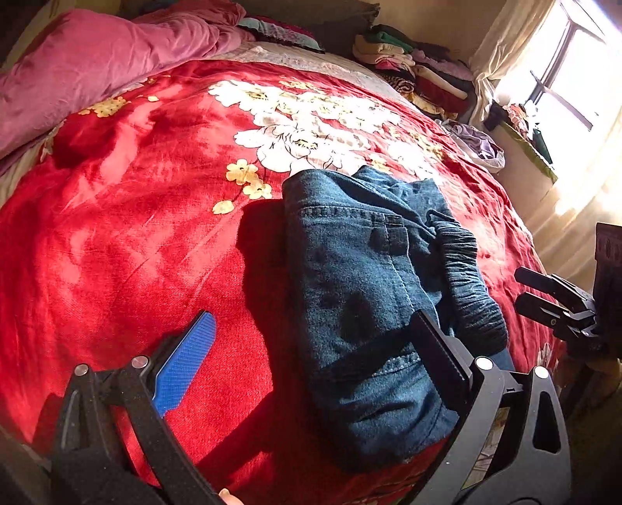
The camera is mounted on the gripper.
Looking through the camera, the spot at [429, 120] is about 24.7 inches away.
In this image, the depth of the spot at [259, 103] is roughly 11.0 inches.
Of the spot at [187, 404] and the spot at [384, 228], the more distant from the viewpoint is the spot at [384, 228].
The camera's distance to the spot at [195, 405] comes out to 3.6 inches.
In camera coordinates, the spot at [418, 206] has a depth of 8.5 inches.
The straight-line distance between the spot at [429, 120] and the spot at [187, 404] is 33.8 inches.
